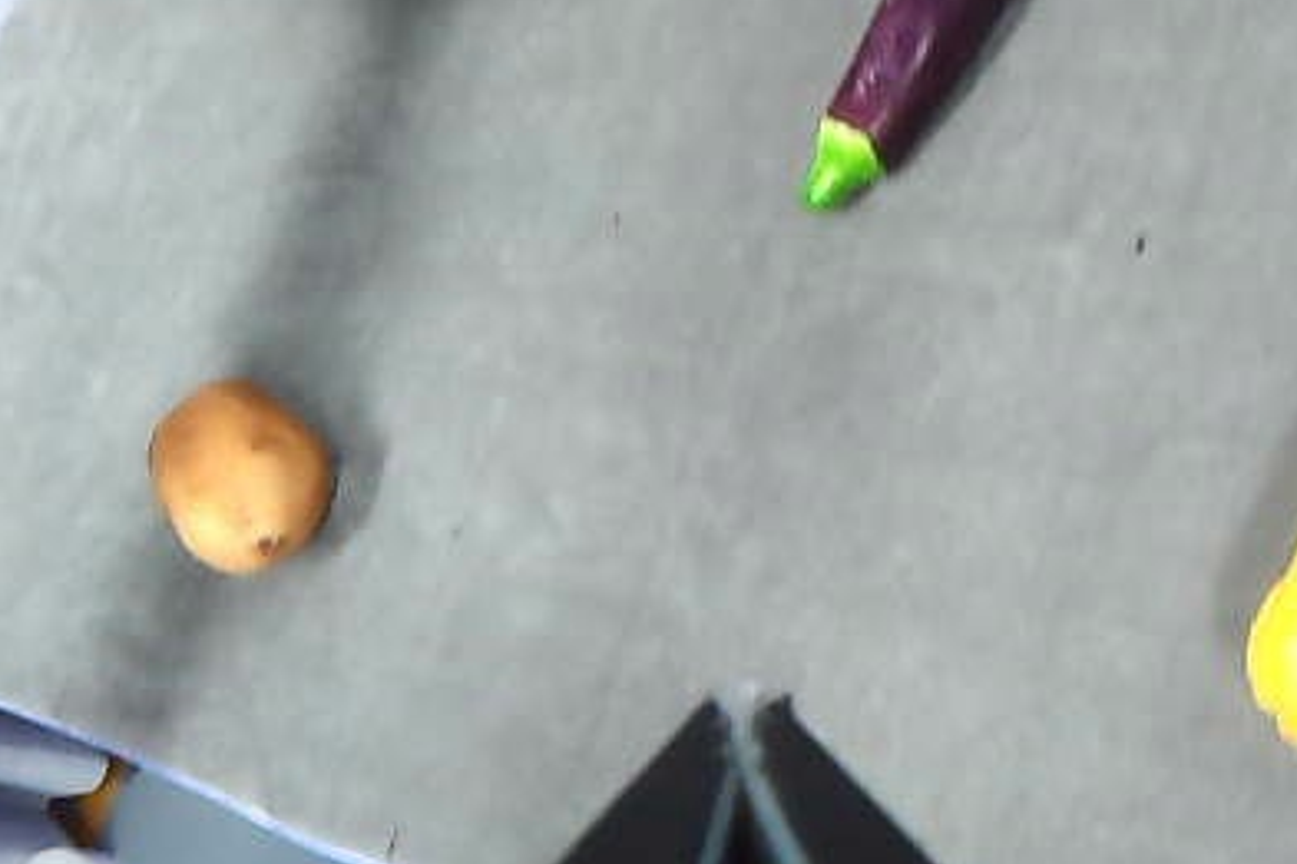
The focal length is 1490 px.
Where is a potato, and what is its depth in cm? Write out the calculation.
Pixel: (239, 475)
Opposite edges: (172, 411), (306, 544)
Size in pixels = √((306 − 172)² + (544 − 411)²) = 189 px
Real size ≈ 7.8 cm
Distance = focal length × real size / size in pixels = 1490 × 7.8 / 189 = 61.5 cm
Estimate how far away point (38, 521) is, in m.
0.725
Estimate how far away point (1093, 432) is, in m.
0.446
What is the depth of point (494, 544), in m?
0.562
